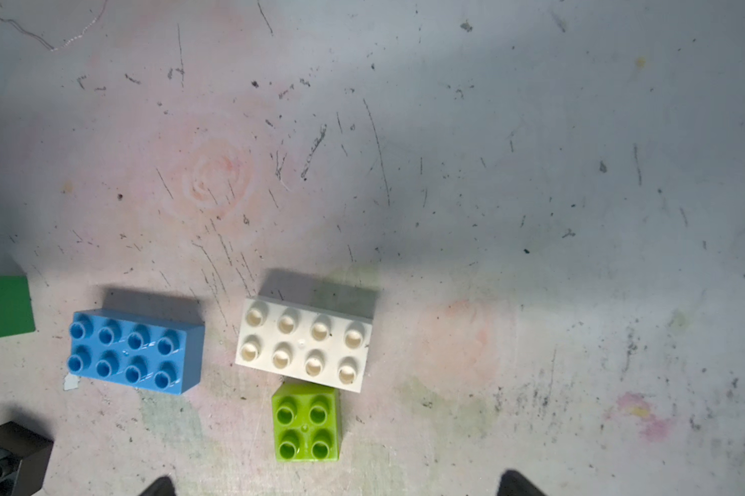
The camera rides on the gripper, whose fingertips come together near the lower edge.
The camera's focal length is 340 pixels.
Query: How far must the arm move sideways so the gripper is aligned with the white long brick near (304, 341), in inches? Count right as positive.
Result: -0.5
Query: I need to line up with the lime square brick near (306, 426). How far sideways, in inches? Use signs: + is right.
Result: -0.5
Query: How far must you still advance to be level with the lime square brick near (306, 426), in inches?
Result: 2.4
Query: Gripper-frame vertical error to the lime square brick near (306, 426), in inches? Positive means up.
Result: -1.7
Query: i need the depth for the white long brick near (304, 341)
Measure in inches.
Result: 6.6
